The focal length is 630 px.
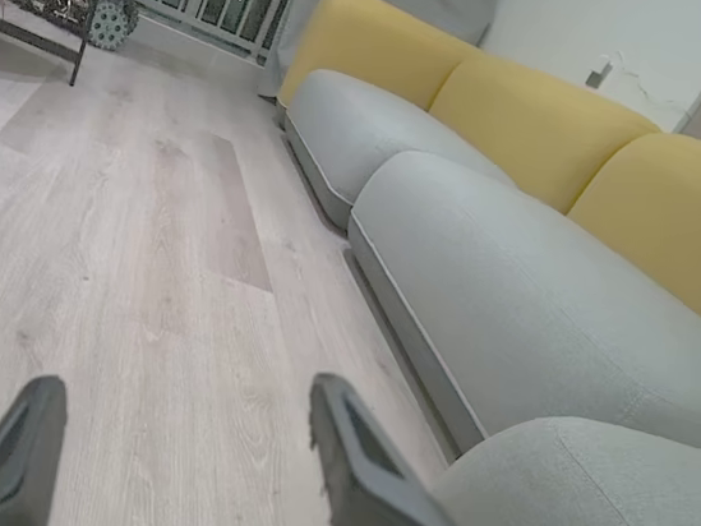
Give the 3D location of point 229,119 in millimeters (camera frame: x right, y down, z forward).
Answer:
(-510, -607, 2631)

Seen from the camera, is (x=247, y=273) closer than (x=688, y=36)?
Yes

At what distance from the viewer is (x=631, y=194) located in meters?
1.820

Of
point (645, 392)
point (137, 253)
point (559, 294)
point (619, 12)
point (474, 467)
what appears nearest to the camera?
point (474, 467)

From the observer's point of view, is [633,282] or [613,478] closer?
[613,478]

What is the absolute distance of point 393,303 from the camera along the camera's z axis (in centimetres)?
147.3

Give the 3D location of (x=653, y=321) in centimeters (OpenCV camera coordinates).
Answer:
(49.4, 10.0, 116.2)

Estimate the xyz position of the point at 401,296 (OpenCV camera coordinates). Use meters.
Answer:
(0.106, 0.075, 1.441)

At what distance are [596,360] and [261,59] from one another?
3.160m

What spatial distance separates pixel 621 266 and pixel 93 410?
1.175 m

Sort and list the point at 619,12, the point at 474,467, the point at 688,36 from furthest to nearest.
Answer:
the point at 619,12 > the point at 688,36 > the point at 474,467

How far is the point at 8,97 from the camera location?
1671 mm

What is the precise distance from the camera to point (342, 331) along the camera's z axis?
139.4 cm

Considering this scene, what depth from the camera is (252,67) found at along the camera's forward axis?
141.33 inches

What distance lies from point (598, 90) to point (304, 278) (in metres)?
1.576

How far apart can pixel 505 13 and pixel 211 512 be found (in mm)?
3121

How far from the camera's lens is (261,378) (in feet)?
3.521

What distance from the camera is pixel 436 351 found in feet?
4.131

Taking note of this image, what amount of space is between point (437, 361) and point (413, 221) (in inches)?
15.56

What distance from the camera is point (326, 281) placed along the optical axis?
5.251ft

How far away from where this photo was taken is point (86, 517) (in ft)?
2.111

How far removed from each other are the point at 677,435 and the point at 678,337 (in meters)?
0.260

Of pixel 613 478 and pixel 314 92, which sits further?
pixel 314 92
